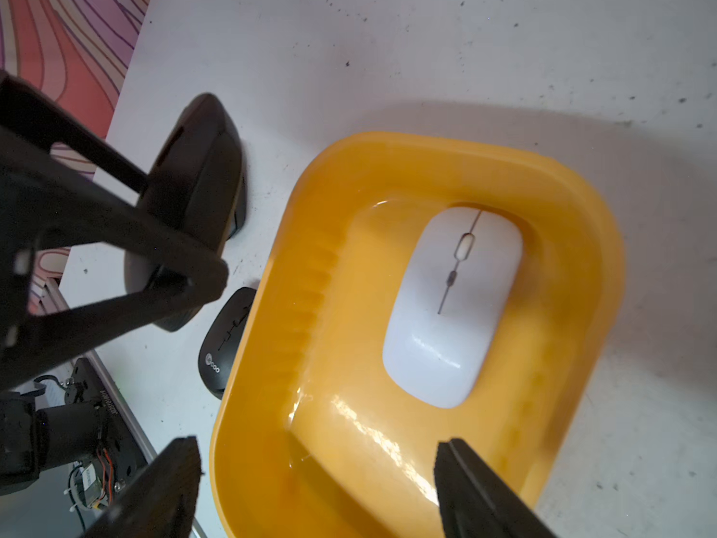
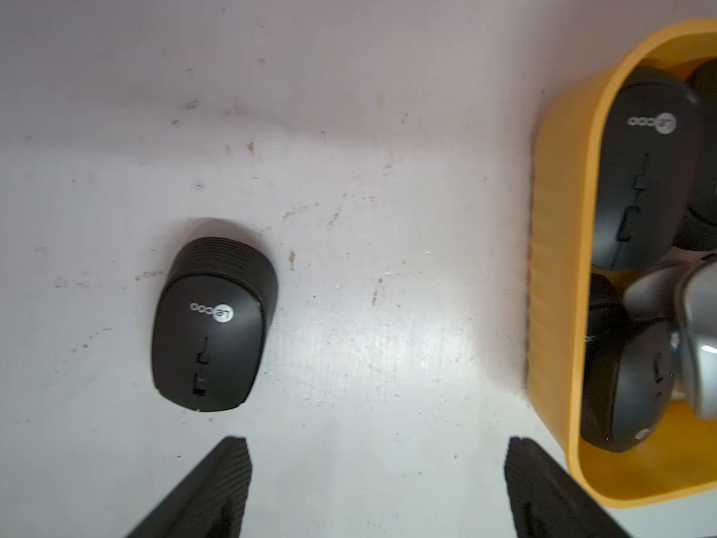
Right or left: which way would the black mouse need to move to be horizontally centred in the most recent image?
Right
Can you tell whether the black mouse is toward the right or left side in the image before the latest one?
Left
